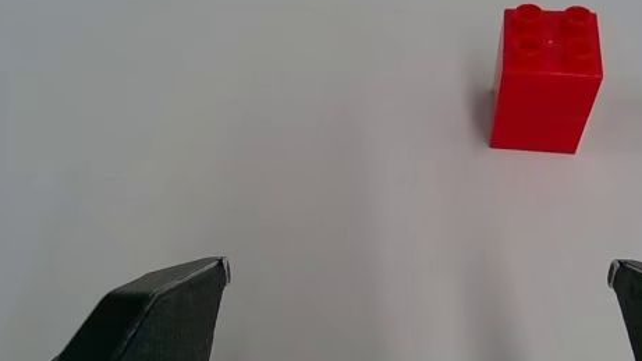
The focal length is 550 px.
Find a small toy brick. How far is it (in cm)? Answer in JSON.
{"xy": [550, 73], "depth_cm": 17.0}
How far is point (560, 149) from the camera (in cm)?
19.6
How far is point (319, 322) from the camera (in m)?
0.169
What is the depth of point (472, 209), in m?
0.189
